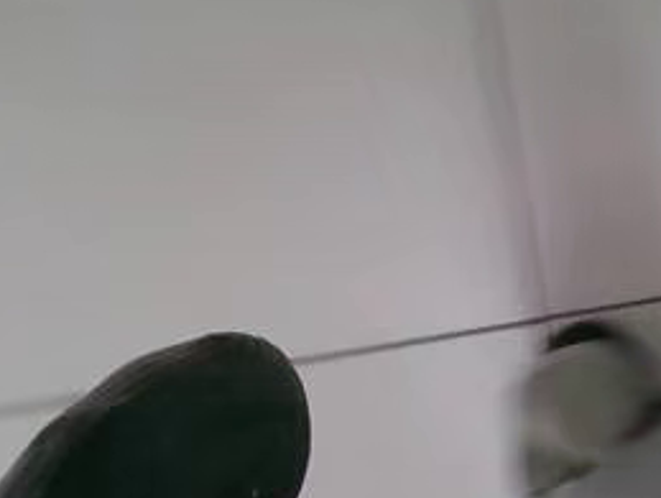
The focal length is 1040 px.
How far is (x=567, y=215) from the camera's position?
1.954 ft

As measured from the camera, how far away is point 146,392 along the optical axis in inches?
3.35

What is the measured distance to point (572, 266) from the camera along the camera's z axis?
1.948 feet

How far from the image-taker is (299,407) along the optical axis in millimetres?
104

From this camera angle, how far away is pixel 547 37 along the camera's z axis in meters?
0.599

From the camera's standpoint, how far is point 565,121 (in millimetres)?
597

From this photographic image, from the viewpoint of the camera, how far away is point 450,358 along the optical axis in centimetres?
60.7
